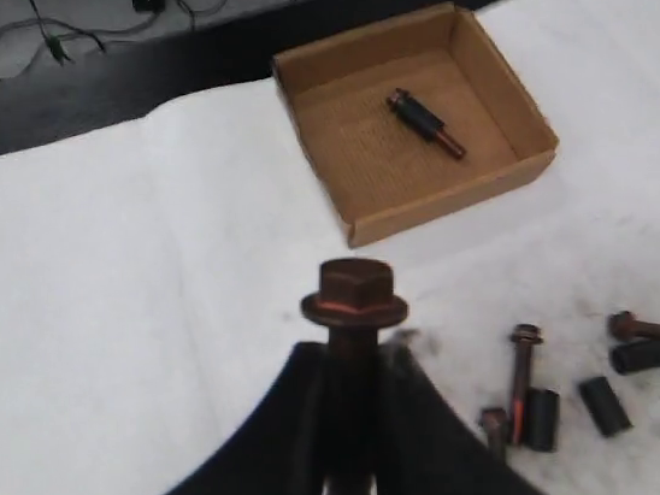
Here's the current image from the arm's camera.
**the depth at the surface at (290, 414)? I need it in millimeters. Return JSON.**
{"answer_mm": 88}

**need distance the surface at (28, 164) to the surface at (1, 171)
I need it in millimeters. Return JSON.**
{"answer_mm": 18}

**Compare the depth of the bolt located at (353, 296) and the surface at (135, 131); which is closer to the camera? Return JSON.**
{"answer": "bolt located at (353, 296)"}

